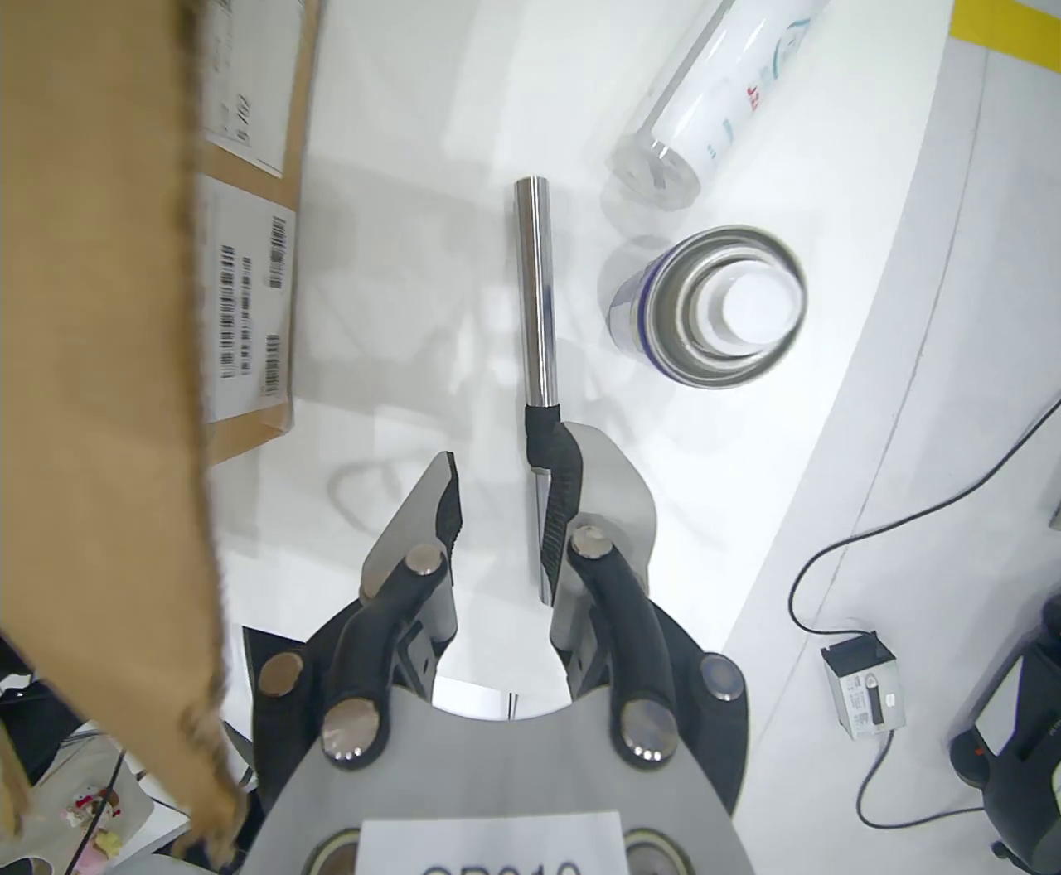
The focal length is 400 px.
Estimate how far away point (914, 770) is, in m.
0.940
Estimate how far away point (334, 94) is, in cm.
18.3
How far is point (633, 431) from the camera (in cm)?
21.9
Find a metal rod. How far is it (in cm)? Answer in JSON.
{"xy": [535, 291], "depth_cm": 19.5}
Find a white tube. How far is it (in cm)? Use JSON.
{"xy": [721, 91], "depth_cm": 13.2}
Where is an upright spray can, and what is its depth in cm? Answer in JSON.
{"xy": [704, 306], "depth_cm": 9.8}
